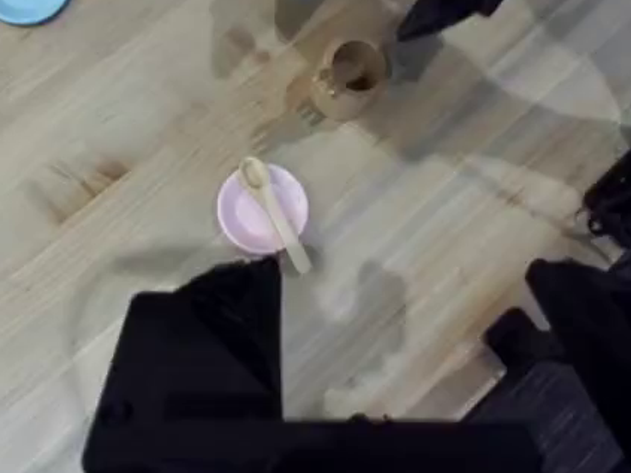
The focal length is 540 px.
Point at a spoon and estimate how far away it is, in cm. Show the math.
Position in the image: (254, 172)
Opposite edges: (244, 158), (311, 266)
Span in the image = √((311 - 244)² + (266 - 158)²) = 127 px
Physical span ≈ 10.9 cm
Depth = focal length × physical span / span in the image = 540 × 10.9 / 127 = 46.3 cm
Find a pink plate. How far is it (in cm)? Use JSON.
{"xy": [242, 215], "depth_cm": 47.2}
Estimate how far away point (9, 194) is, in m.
0.452
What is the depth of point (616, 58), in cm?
55.0
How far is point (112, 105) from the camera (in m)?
0.471
